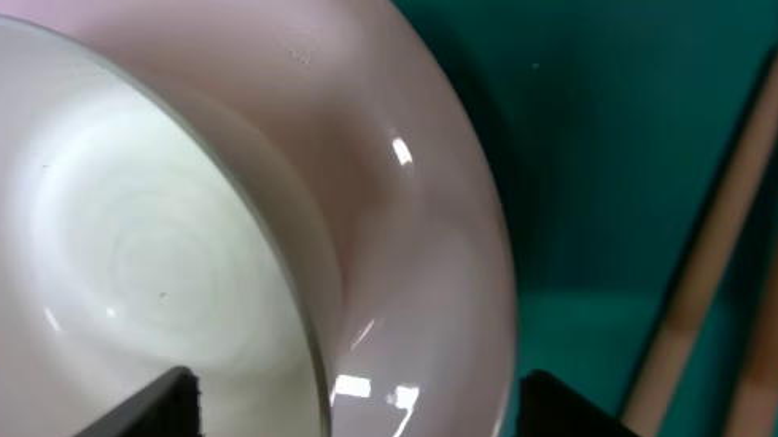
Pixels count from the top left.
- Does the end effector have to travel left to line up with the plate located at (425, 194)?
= no
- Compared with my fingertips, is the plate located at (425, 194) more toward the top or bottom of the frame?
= top
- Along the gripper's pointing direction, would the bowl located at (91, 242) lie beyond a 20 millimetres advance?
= yes
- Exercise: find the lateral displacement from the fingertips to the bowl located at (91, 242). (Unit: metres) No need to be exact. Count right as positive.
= -0.07
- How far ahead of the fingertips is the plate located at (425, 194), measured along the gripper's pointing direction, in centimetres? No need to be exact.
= 3
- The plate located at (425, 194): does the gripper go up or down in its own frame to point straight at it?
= up
